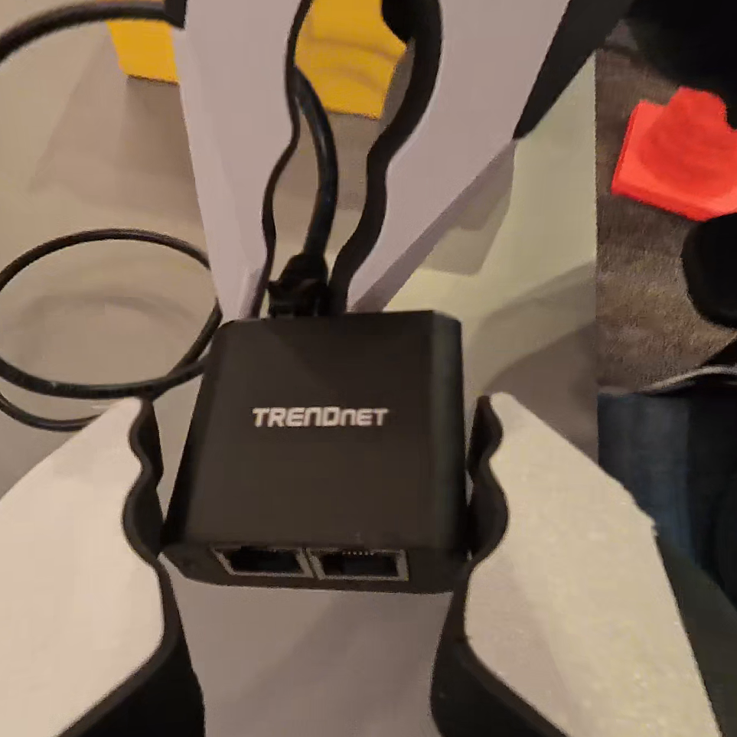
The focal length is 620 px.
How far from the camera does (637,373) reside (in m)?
1.25

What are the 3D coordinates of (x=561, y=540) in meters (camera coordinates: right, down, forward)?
(0.027, 0.025, 0.087)

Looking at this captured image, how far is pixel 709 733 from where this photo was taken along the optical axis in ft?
0.20

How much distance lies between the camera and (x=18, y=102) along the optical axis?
433 millimetres

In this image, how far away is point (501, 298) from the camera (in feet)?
1.29

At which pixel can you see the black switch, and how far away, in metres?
(317, 431), 0.109 metres

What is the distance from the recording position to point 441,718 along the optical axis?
0.07 metres

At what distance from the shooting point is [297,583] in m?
0.11

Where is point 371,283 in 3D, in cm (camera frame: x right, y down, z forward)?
(0.0, -1.7, 13.6)

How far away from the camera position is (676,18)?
0.27 meters

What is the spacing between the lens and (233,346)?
0.12 metres

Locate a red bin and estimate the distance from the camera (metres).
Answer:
[696,161], 1.446 metres
